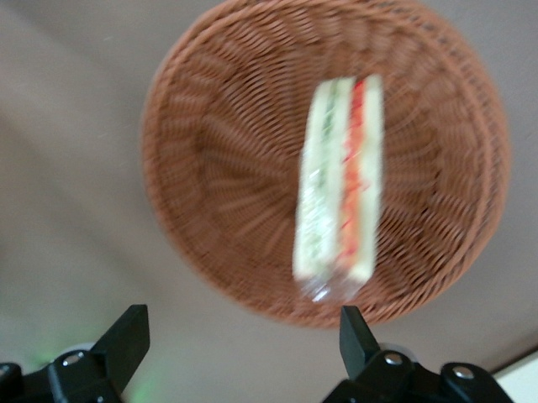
Query: The basket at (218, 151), left of the hand or right of it?
Result: That's left.
Query: Looking at this frame, should the TCP go left to align with the sandwich?
Result: no
Query: How far should the fingers shift up or down, in the wrist frame, to be in line with the sandwich (inches)? A rough figure will do.
Result: Just 2 in up.
Query: how much further forward from the jaw tips to the basket
[inches] A rough figure will do.
Result: About 7 in along the axis.
Query: Could you estimate how far the sandwich is from the camera (inches)? A rough figure will do.
Result: Depth: 8 in.
